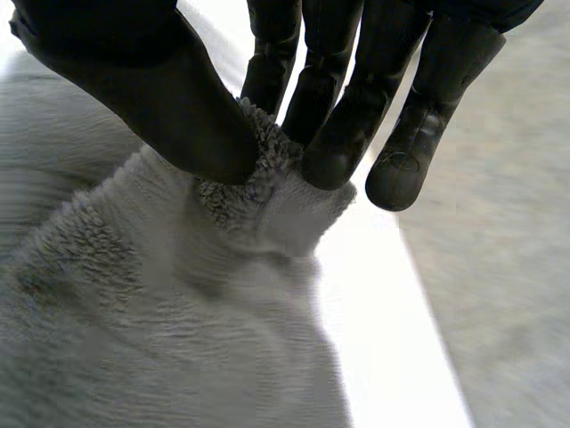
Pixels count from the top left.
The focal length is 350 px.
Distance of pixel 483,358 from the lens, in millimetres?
Approximately 534 millimetres
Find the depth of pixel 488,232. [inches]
Approximately 22.9 inches
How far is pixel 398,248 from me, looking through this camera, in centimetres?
Approximately 61.6 centimetres
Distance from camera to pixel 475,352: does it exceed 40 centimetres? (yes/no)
Yes
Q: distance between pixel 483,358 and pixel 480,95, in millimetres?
Approximately 467 millimetres
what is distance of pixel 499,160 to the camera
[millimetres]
Approximately 605 millimetres
